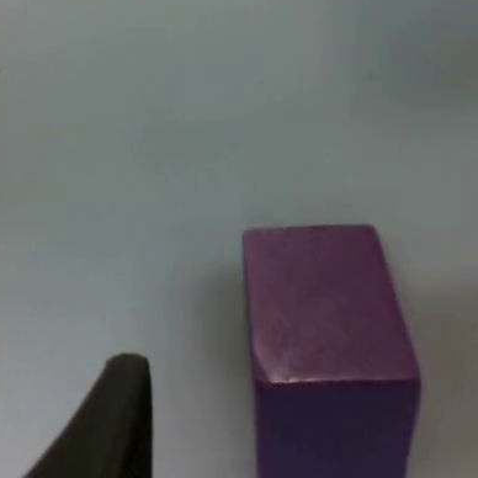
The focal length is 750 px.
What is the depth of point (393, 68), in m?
0.16
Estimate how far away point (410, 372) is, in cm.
12.5
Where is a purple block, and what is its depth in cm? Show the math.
Pixel: (336, 376)
Endpoints: (253, 358), (411, 347)
Size in pixels = √((411 − 253)² + (358 − 347)²) = 158 px
Actual size ≈ 2.7 cm
Distance = focal length × actual size ÷ size in pixels = 750 × 2.7 ÷ 158 = 12.8 cm
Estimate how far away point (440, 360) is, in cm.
15.5
